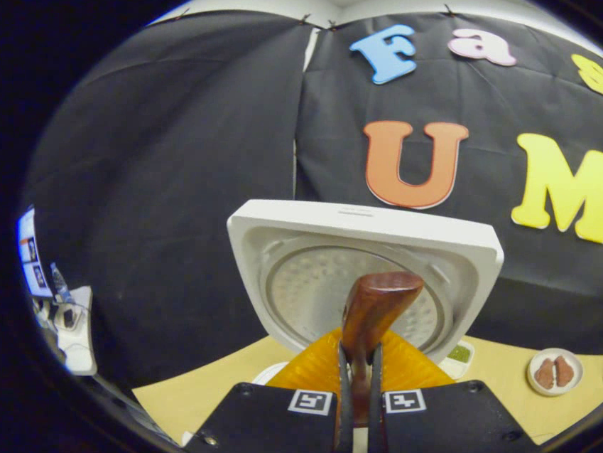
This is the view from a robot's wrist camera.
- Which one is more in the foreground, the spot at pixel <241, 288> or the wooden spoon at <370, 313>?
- The wooden spoon at <370, 313>.
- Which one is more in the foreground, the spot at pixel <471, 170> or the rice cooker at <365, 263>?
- The rice cooker at <365, 263>.
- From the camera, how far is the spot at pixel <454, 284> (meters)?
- 0.13m.
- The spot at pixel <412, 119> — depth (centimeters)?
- 55cm.
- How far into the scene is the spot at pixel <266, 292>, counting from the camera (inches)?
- 8in.
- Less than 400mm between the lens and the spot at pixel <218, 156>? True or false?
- False.
